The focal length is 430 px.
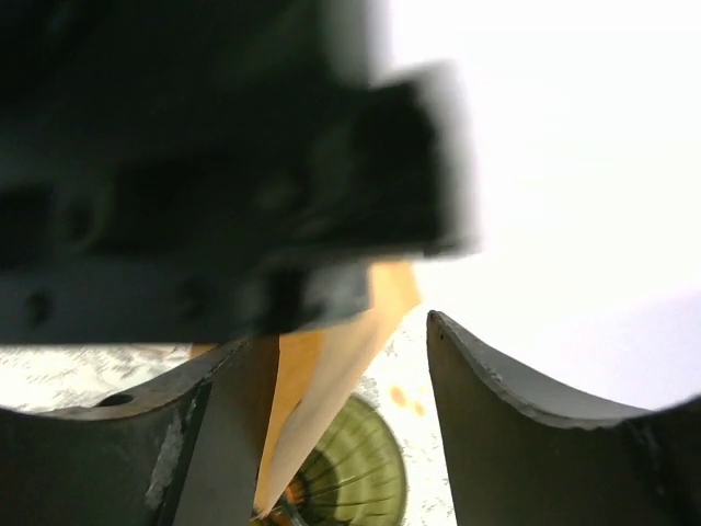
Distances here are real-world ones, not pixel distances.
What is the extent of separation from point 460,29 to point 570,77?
140 mm

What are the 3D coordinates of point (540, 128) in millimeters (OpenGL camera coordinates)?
(235, 176, -539)

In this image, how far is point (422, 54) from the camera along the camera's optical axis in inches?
20.43

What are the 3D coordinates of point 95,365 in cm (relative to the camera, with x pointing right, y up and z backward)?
(-25.2, -9.5, -41.3)

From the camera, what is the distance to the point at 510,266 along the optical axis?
2.214 ft

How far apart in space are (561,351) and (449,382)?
0.74m

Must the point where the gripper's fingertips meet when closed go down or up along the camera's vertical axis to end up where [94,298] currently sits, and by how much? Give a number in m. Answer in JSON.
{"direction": "up", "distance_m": 0.016}

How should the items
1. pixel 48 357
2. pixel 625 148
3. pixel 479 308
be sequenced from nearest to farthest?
pixel 48 357 → pixel 625 148 → pixel 479 308

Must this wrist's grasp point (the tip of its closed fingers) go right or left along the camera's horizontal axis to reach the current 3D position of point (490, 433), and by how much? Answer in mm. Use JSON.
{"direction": "right", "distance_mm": 27}

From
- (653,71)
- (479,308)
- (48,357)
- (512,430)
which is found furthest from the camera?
(479,308)

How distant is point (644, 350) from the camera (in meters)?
0.71

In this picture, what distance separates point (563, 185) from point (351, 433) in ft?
1.48

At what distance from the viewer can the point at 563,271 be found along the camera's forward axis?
65.8 centimetres

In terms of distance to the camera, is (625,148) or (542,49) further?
(625,148)

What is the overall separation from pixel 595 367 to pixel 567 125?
0.46m

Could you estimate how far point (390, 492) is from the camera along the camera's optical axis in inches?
11.65

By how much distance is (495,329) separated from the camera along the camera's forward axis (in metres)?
0.76

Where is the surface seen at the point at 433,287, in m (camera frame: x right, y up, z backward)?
(0.134, -0.034, -0.735)

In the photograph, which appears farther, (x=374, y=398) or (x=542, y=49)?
(x=374, y=398)

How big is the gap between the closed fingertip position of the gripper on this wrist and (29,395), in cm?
36.8

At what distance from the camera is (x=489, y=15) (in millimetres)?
478

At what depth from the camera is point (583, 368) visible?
2.526 feet

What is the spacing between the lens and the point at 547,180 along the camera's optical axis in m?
0.58

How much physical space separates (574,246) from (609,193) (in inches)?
3.58

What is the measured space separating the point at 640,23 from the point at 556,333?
0.47 m

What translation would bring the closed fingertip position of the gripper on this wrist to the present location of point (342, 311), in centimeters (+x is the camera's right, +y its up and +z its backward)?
(0.0, 1.3, 9.1)

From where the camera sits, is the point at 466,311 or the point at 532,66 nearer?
the point at 532,66
